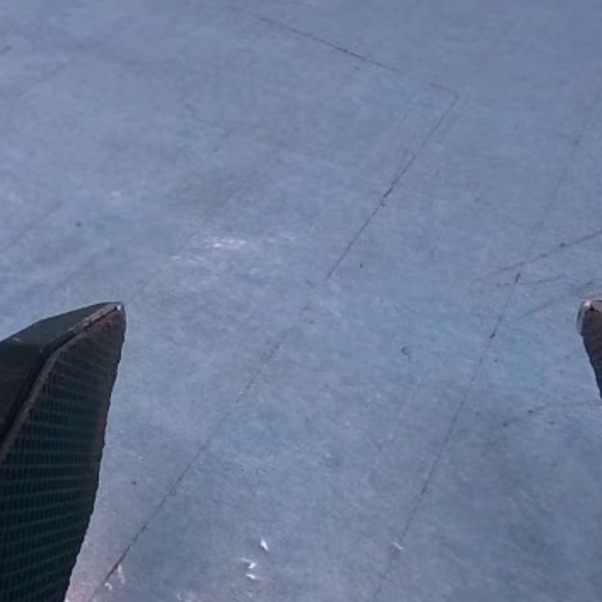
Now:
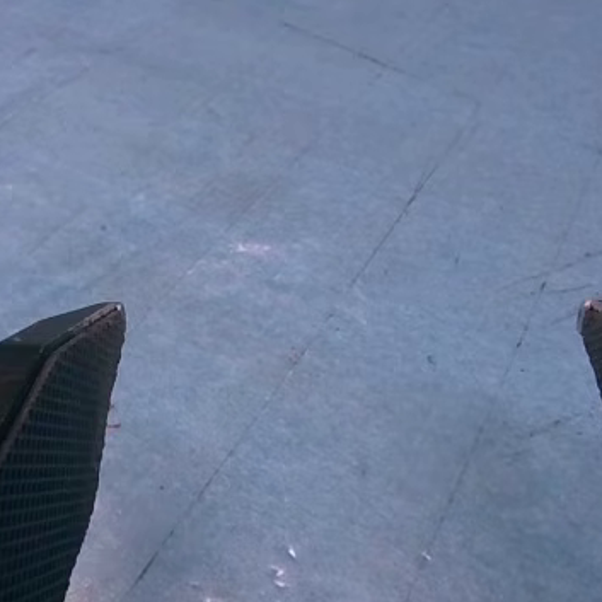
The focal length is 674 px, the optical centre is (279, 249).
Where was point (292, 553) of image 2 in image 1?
[264, 546]
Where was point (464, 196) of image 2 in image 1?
[440, 189]
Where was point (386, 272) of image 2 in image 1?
[361, 264]
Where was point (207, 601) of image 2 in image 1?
[178, 595]
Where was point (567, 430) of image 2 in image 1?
[539, 420]
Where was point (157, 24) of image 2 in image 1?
[135, 20]
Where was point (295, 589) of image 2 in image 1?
[267, 581]
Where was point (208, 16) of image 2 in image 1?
[187, 11]
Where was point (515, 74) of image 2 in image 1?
[493, 66]
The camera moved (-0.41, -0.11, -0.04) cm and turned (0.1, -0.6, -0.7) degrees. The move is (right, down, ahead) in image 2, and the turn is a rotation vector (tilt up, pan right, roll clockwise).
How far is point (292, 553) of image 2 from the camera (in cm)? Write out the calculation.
Same point in image 1: (264, 546)
Lens distortion: small
Corrected for the turn = (264, 546) rotated by (-0.1, 0.6, 0.7) degrees = (267, 547)
Disparity in x = 267 - 292 = -25 px
Pixels from centre = 267 - 279 = -12 px
Depth = (focal length · move right - pixels from centre · move ahead) / disparity = (674 · (-0.41) - (-12) · (-0.04)) / (-25) = (-276.34 - 0.48) / (-25) = -276.82 / (-25) = 11.1 cm
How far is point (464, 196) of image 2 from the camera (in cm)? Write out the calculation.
Same point in image 1: (440, 189)
Lens distortion: small
Corrected for the turn = (440, 189) rotated by (-0.1, 0.6, 0.7) degrees = (448, 192)
Disparity in x = 448 - 464 = -16 px
Pixels from centre = 448 - 279 = 169 px
Depth = (focal length · move right - pixels from centre · move ahead) / disparity = (674 · (-0.41) - 169 · (-0.04)) / (-16) = (-276.34 - (-6.76)) / (-16) = -269.58 / (-16) = 16.8 cm
